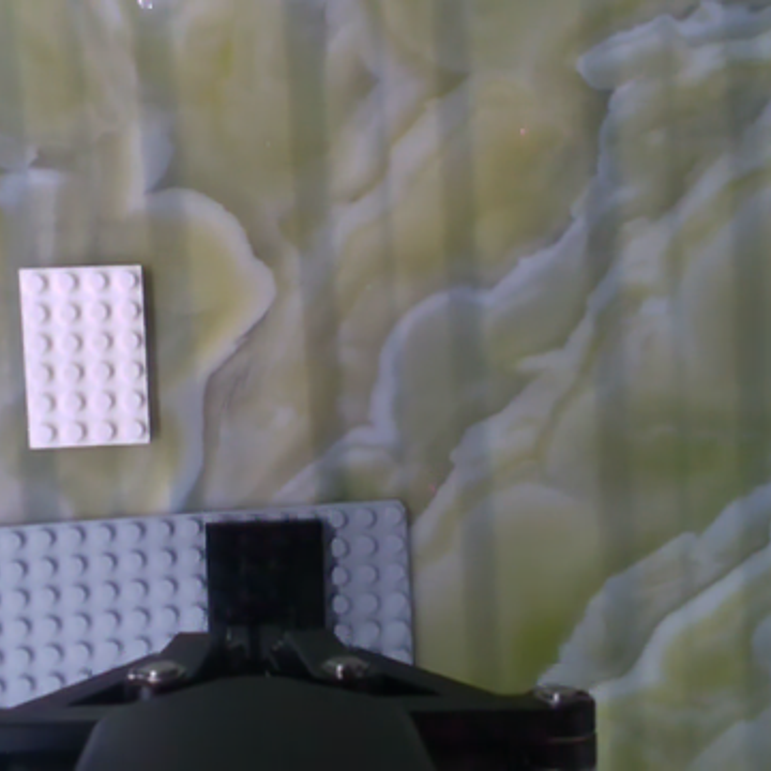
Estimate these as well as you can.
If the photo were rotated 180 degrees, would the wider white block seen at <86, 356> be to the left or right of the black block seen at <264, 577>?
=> right
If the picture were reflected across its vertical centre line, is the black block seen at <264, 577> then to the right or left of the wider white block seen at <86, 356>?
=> left
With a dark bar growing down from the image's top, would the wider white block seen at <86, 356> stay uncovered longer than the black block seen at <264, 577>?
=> no
